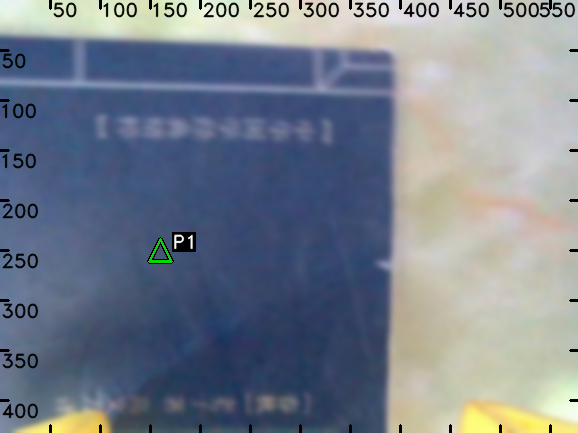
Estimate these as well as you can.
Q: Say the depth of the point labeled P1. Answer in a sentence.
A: The point labeled P1 has a depth from the camera of 9.7 cm.
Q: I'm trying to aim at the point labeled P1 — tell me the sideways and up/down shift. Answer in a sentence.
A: Along its own axes, the gripper should go toward the point labeled P1 by 2.8 cm left and 3.4 cm up.
